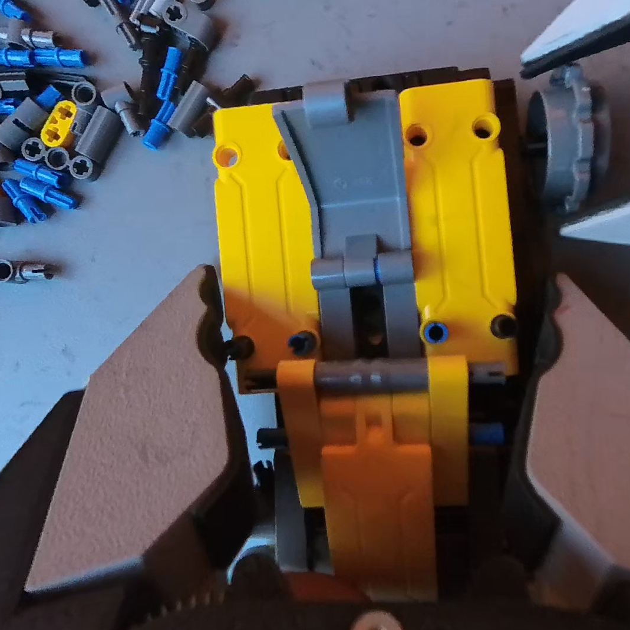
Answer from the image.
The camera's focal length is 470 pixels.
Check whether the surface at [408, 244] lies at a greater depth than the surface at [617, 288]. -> Nope
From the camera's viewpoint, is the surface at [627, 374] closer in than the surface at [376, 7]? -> Yep
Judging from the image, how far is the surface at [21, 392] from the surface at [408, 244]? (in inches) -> Around 5.2 in
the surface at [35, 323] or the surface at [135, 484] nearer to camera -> The surface at [135, 484]
